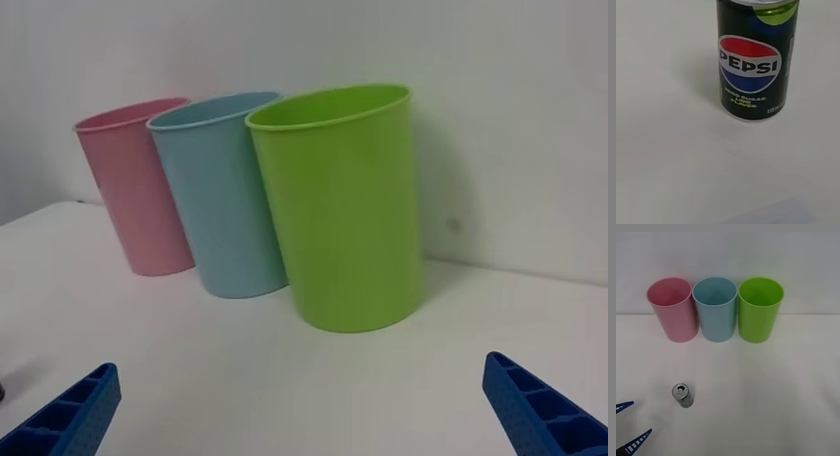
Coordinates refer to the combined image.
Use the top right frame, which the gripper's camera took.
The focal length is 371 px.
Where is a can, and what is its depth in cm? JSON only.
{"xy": [757, 41], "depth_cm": 22.6}
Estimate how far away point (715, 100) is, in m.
0.292
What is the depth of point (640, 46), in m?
0.347
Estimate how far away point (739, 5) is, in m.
0.214
